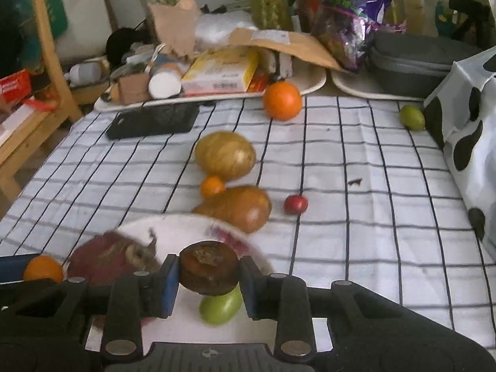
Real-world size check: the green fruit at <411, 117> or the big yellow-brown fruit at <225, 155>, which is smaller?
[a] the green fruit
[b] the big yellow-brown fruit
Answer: a
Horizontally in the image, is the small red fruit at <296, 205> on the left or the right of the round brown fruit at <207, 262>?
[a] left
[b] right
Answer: b
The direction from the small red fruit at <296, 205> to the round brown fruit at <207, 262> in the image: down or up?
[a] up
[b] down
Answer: b
